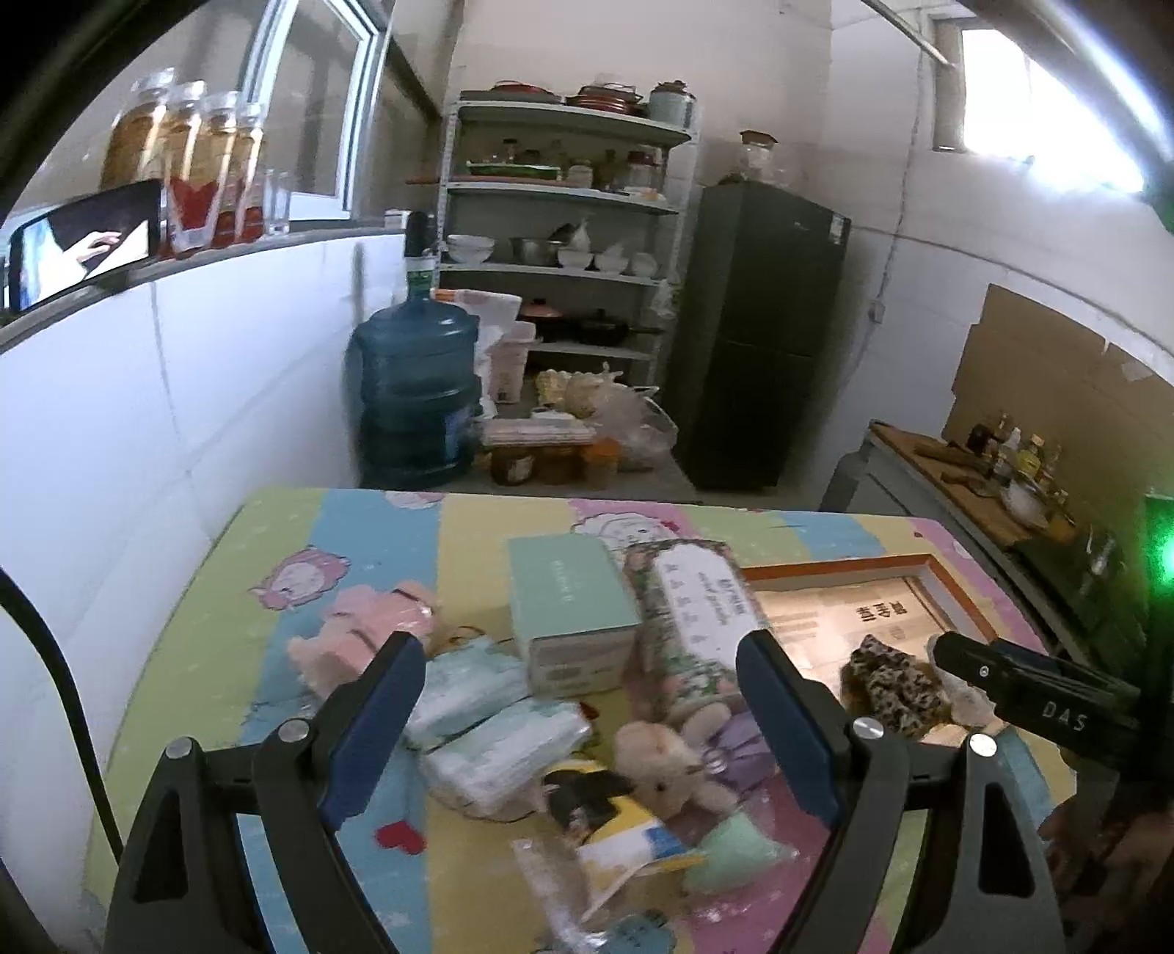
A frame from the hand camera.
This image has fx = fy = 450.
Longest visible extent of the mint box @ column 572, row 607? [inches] 4.2
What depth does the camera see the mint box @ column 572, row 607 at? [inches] 10.0
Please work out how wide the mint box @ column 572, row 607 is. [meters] 0.073
